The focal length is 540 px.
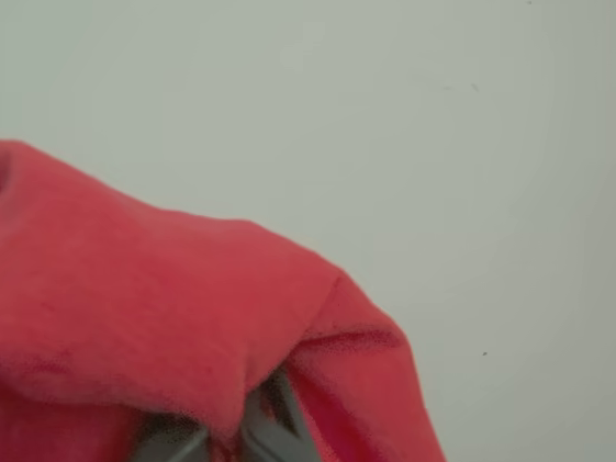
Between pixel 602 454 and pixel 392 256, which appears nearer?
pixel 392 256

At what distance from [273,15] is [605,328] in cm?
57.9

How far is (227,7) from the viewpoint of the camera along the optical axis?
47.8 cm

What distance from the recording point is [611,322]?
0.742 metres

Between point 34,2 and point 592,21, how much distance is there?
0.555 metres

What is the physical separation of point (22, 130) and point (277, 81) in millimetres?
231

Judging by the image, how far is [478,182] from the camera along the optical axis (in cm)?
61.8

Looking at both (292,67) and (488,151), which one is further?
(488,151)

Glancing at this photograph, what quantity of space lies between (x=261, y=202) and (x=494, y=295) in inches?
12.19

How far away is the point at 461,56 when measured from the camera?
57.5 cm

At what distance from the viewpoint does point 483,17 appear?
573mm

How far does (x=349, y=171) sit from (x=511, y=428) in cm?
41.2

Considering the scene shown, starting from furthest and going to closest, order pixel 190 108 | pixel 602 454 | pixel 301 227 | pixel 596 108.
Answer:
pixel 602 454, pixel 596 108, pixel 301 227, pixel 190 108

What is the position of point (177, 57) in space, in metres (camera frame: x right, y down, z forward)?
(-0.115, -0.152, 0.471)

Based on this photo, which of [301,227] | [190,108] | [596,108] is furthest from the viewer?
[596,108]

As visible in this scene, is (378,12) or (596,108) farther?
(596,108)

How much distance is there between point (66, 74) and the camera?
1.440 ft

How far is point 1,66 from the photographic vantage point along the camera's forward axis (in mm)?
418

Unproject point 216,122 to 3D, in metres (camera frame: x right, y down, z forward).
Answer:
(-0.085, -0.100, 0.497)

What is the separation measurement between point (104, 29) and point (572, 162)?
524mm

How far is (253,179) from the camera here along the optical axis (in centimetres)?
52.3

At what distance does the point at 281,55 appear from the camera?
19.91 inches

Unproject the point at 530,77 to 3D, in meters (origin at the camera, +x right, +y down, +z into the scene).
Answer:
(0.231, -0.160, 0.611)
